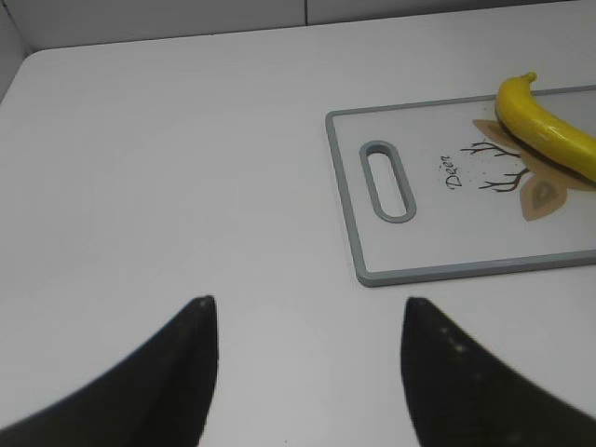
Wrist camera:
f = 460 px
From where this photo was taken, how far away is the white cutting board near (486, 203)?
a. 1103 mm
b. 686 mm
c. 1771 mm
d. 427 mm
d
